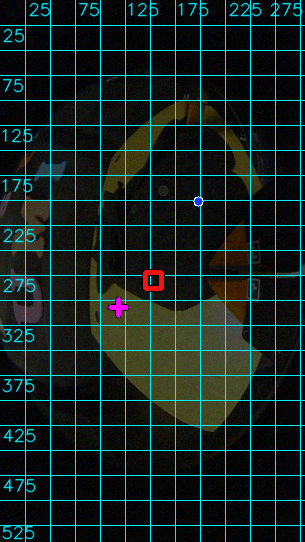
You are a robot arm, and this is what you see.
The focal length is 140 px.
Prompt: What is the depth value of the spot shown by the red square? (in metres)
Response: About 0.244 m

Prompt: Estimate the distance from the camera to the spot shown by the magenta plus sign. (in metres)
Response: About 0.355 m

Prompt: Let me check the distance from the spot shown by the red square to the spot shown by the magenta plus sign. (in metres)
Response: About 0.182 m

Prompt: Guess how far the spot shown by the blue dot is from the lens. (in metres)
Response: About 0.174 m

